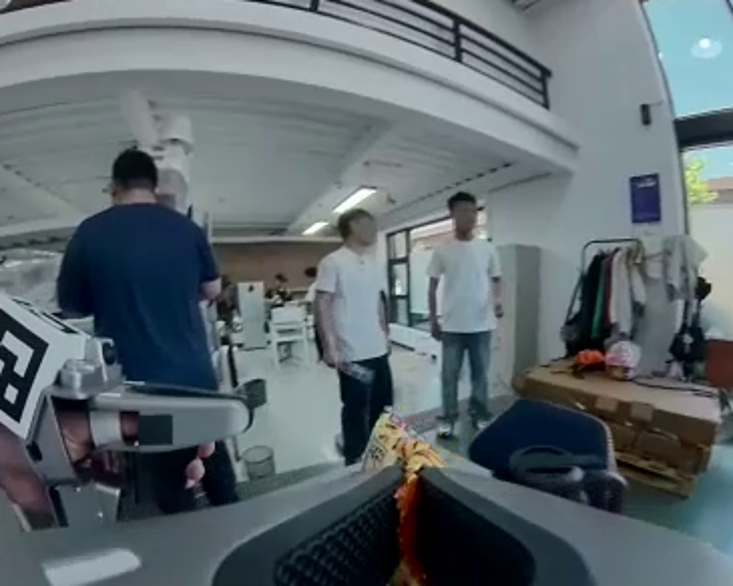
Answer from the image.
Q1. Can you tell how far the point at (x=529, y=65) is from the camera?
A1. About 265.4 centimetres from the camera.

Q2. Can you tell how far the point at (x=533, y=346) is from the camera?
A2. About 308.8 centimetres from the camera.

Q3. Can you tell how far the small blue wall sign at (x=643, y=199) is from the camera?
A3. About 199.4 centimetres from the camera.

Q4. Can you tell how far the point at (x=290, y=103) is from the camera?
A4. About 225.4 centimetres from the camera.

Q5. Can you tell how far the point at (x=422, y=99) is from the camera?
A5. About 190.4 centimetres from the camera.

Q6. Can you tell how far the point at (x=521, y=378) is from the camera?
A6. About 184.4 centimetres from the camera.

